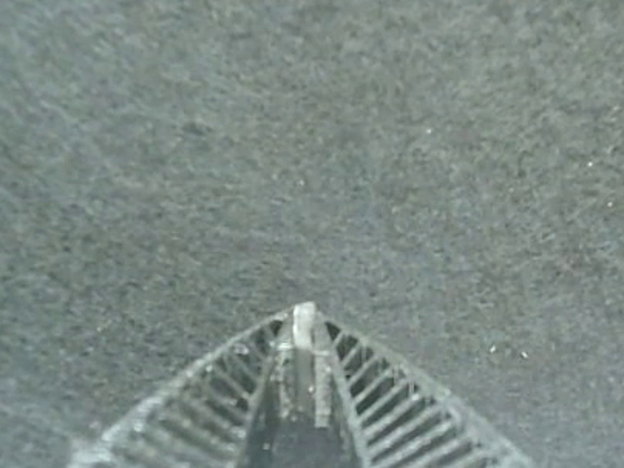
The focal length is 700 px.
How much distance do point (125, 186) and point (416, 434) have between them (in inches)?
2.57

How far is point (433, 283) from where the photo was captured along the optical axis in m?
0.12

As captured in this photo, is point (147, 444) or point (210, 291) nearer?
point (147, 444)

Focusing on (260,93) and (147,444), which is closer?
(147,444)

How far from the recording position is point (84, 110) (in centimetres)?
12.4

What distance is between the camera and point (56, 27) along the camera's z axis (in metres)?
0.12

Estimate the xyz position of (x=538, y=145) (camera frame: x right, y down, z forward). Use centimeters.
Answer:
(3.9, -1.5, 11.8)

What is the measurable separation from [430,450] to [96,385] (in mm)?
63

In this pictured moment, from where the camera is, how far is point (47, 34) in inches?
4.89

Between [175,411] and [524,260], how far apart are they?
0.204 ft

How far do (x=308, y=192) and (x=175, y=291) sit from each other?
0.03 m

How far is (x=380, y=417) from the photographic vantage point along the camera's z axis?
0.10 metres

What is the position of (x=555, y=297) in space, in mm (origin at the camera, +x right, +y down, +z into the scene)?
(42, 11, 119)

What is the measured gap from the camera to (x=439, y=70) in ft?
0.39

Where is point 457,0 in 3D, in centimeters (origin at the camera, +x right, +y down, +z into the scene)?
(2.5, -4.0, 11.8)

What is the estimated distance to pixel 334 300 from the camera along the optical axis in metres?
0.12

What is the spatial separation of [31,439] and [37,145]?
51 mm

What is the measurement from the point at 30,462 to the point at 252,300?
48 mm

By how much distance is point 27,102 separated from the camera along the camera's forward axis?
0.12 metres

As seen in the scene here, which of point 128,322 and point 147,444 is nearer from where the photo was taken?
point 147,444

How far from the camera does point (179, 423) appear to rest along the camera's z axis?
0.310 ft
